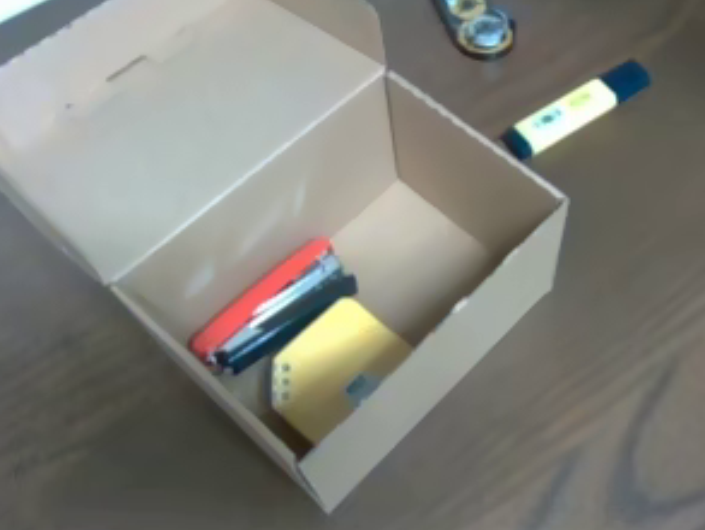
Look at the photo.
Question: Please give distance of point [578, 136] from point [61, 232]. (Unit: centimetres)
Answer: Roughly 33.2 centimetres.

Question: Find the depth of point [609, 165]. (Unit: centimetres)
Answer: Around 52.1 centimetres.

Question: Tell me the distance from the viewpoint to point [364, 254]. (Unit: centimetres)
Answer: Roughly 50.9 centimetres from the viewpoint.

